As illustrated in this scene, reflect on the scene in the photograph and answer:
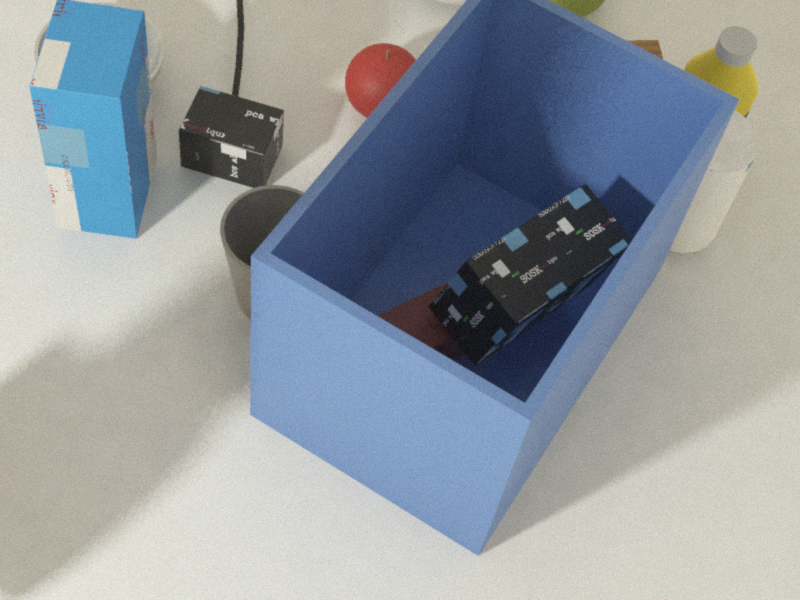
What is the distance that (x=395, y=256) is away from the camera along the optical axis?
115.0 cm

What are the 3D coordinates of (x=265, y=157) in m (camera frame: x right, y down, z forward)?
(-0.108, -0.114, 1.141)

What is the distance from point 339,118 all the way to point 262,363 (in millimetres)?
310

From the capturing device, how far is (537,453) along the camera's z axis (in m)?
1.02

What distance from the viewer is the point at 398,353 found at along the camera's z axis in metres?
0.87

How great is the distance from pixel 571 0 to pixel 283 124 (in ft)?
0.93

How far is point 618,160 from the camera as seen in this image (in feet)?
3.57

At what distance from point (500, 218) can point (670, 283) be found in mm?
149

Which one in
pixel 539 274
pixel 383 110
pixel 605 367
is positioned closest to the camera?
pixel 383 110

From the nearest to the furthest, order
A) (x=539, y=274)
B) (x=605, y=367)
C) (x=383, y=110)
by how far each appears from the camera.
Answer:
1. (x=383, y=110)
2. (x=539, y=274)
3. (x=605, y=367)

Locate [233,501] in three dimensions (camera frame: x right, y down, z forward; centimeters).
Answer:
(-12.1, 14.6, 103.0)

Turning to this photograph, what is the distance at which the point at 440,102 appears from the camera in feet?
3.46

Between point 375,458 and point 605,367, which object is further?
point 605,367

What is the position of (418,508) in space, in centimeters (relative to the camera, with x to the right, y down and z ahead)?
(1.3, 15.0, 102.2)

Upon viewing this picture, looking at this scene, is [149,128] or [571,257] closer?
[571,257]

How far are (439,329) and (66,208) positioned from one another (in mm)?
308

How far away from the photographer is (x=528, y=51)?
105.3cm

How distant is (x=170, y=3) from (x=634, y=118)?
460mm

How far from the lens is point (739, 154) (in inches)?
42.69

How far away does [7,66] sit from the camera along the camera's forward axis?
121.7cm

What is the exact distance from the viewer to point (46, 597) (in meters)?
0.98

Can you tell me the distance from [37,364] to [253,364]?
7.35 inches

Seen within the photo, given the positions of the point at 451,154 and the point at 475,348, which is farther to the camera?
the point at 451,154
